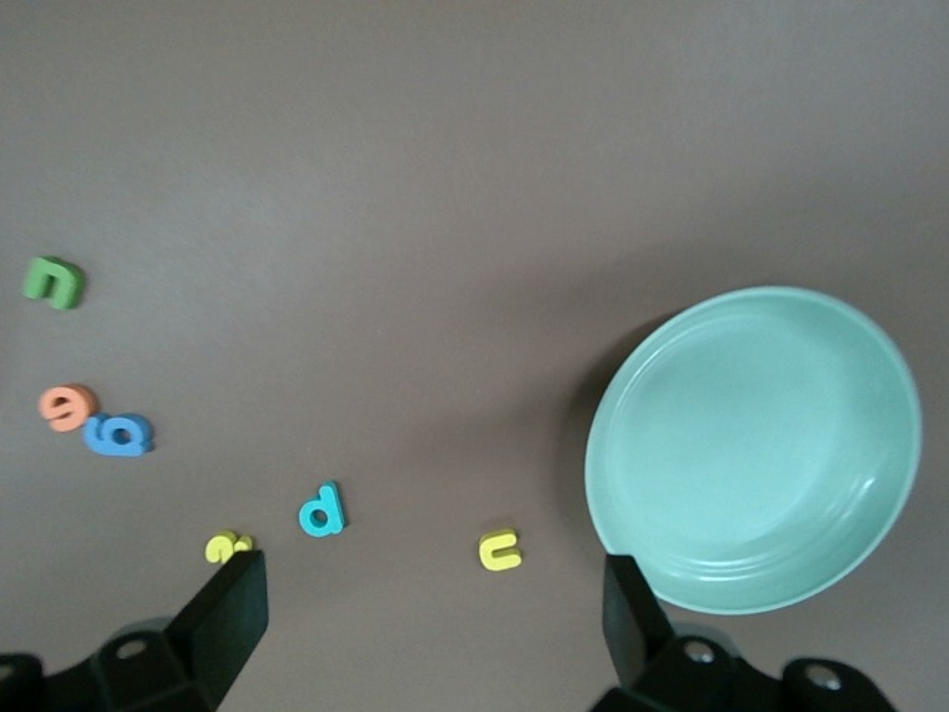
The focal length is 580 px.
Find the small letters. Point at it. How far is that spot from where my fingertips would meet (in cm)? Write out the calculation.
Where the fingertips would meet: pixel (440, 567), depth ≈ 16.4 cm
Small letters: pixel (322, 509), depth ≈ 34.5 cm
Forward = object depth − fingertip depth = 34.5 − 16.4 = 18.1 cm
Right of the fingertips ≈ -8.3 cm
Down from the fingertips ≈ 3.1 cm
Straight-line distance = √(forward² + right² + down²) = √(18.1² + (-8.3)² + 3.1²) = 20.2 cm
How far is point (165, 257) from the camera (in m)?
0.32
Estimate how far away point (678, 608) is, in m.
0.38
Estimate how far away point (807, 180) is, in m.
0.33
